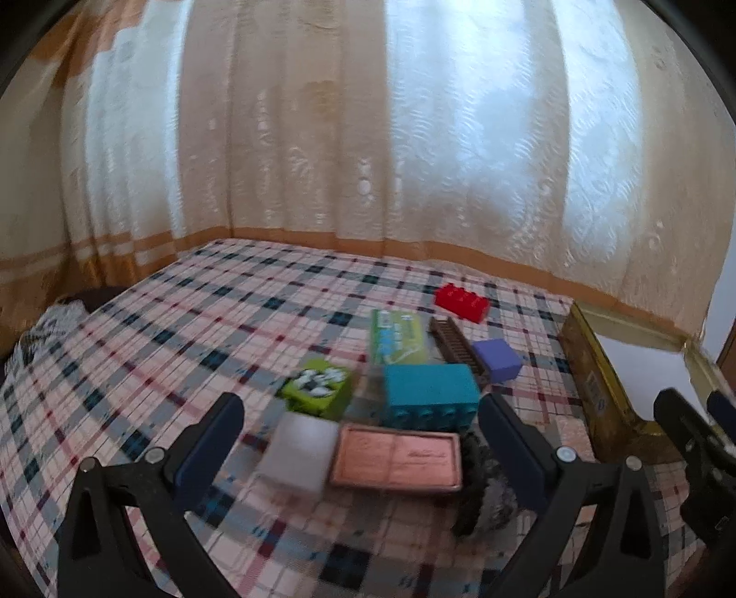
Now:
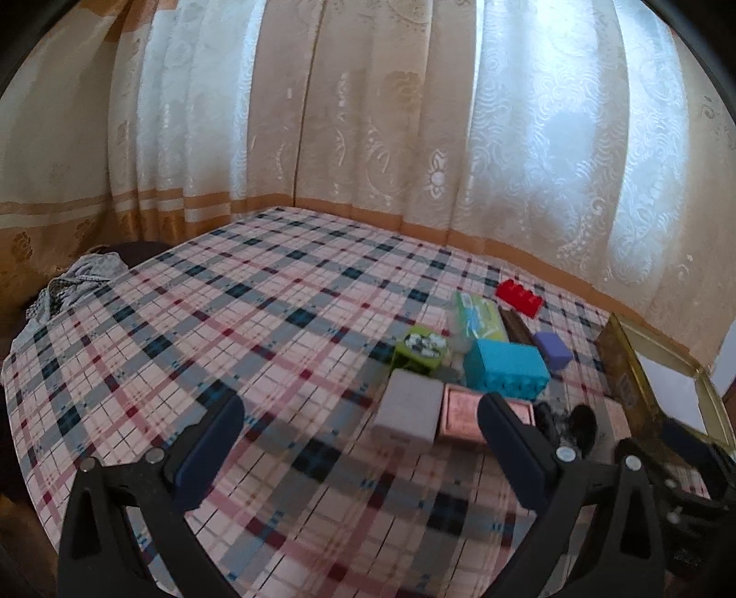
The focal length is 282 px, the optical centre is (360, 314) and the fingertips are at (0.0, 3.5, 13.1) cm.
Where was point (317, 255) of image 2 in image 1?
[242, 288]
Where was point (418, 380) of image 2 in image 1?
[308, 422]
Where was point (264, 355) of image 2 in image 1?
[176, 402]
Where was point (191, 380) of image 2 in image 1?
[117, 430]
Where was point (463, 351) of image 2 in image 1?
[378, 378]
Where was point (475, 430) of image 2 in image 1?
[377, 474]
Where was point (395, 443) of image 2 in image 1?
[287, 491]
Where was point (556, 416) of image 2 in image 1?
[485, 450]
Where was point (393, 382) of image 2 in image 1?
[281, 426]
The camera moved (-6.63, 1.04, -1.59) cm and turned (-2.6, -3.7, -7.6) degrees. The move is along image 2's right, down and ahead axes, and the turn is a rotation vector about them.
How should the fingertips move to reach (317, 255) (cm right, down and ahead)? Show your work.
Same point in image 1: (242, 288)
Lens distortion: too large to triangulate
Depth ≈ 36.7 cm
Right of the camera ≈ -5.7 cm
Down from the camera ≈ -8.0 cm
From the fingertips = (right, down, depth) - fingertips = (-5.7, -8.0, 36.7) - (0.0, 3.5, 13.1) = (-5.7, -11.5, 23.6) cm
Would closing now pinch that exact spot? no
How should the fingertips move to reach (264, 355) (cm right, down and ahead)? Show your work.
Same point in image 1: (176, 402)
Lens distortion: too large to triangulate
Depth ≈ 20.8 cm
Right of the camera ≈ -7.4 cm
Down from the camera ≈ 3.2 cm
From the fingertips = (right, down, depth) - fingertips = (-7.4, 3.2, 20.8) - (0.0, 3.5, 13.1) = (-7.4, -0.3, 7.7) cm
Would closing now pinch that exact spot? no
